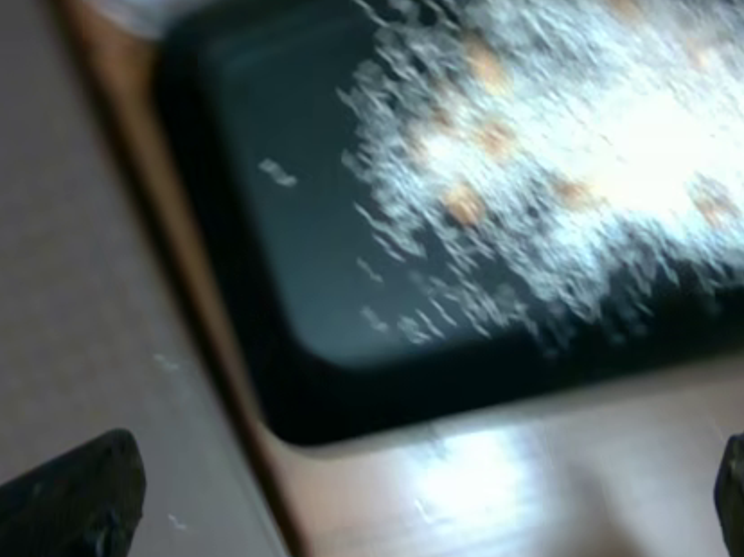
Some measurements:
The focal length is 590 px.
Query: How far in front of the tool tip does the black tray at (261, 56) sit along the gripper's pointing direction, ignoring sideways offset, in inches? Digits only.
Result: 7.8
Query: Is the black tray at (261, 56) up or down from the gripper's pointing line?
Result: up
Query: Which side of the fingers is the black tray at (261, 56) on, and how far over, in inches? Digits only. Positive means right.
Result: -2.8
